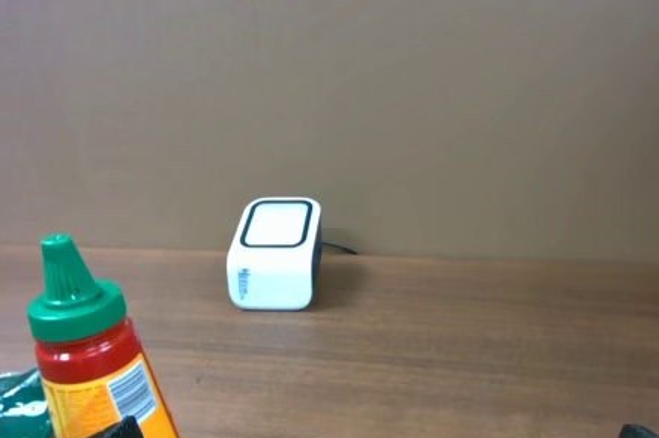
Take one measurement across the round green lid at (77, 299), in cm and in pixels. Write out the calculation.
Real span ~ 4.1 cm
Edges: (77, 249), (77, 338)
Span in the image = 338 - 249 = 89 px
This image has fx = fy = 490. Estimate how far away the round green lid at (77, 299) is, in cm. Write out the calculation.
Depth = focal length * real span / span in the image = 490 * 4.1 / 89 = 22.6 cm
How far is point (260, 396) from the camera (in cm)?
39.4
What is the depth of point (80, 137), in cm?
62.4
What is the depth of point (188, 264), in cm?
62.9
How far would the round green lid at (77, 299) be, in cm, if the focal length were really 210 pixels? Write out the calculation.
Depth = focal length * real span / span in the image = 210 * 4.1 / 89 = 9.7 cm
